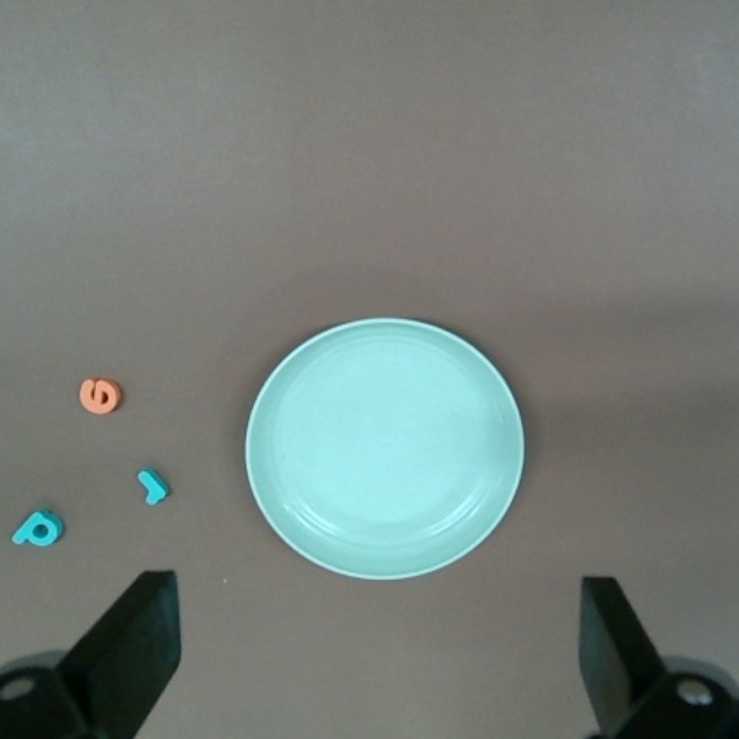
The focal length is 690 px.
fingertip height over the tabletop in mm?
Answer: 338 millimetres
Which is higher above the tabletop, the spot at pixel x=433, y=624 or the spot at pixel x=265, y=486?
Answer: the spot at pixel x=265, y=486
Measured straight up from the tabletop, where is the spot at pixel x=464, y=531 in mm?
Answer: 16 millimetres
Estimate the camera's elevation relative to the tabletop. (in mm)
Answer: 485 millimetres
